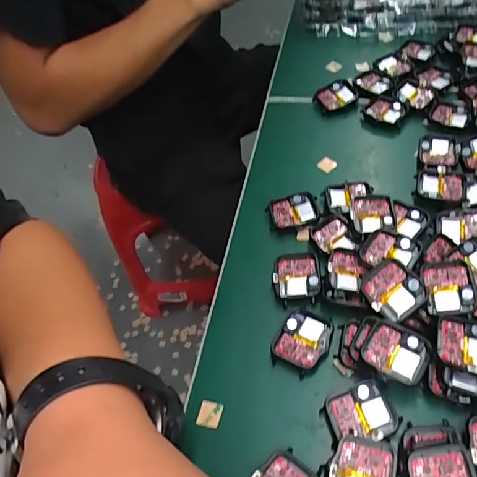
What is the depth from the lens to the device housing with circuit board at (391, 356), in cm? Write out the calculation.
Edges: (366, 338), (426, 368)
Actual size parallel to the image plane: about 4.5 cm
Apparent size = sqrt((426 - 366)^2 + (368 - 338)^2) = 67 px
Focal length: about 420 px
Depth = focal length * actual size / apparent size = 420 * 4.5 / 67 = 28.2 cm
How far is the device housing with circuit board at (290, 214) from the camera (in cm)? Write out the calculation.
Edges: (269, 220), (317, 205)
Actual size parallel to the image plane: about 4.5 cm
Apparent size = sqrt((317 - 269)^2 + (220 - 205)^2) = 50 px
Depth = focal length * actual size / apparent size = 420 * 4.5 / 50 = 37.8 cm
